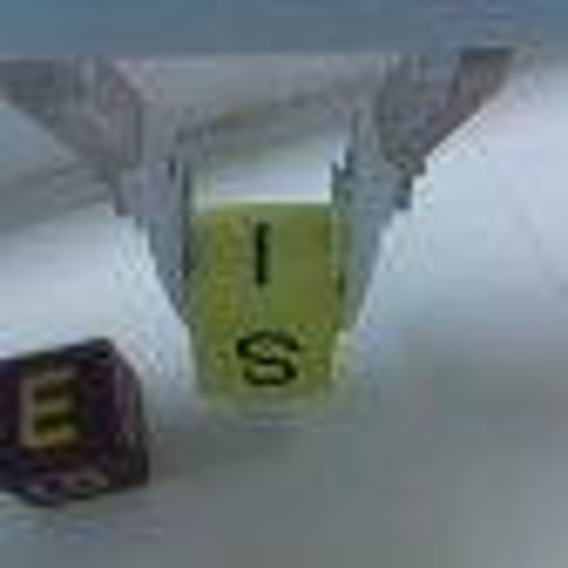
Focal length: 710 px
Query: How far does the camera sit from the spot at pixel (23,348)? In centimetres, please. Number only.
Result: 23.6
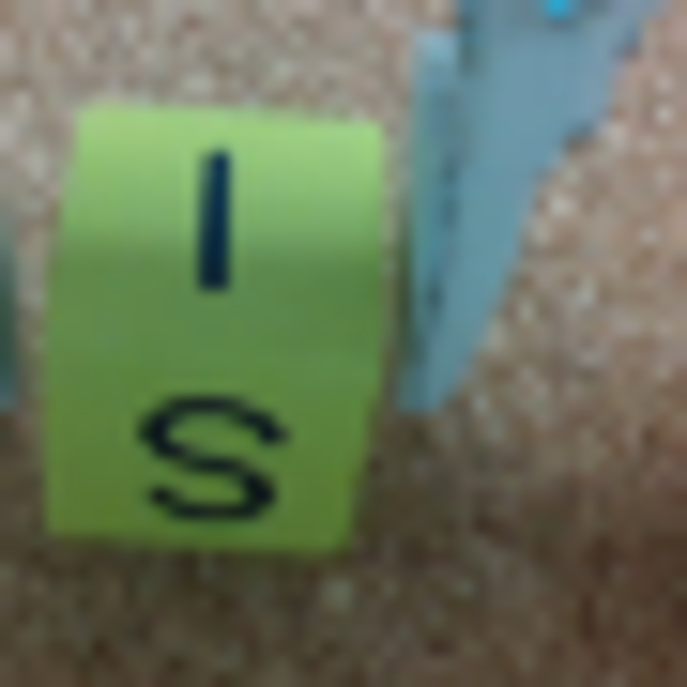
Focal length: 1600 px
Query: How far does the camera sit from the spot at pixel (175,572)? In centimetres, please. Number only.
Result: 17.8
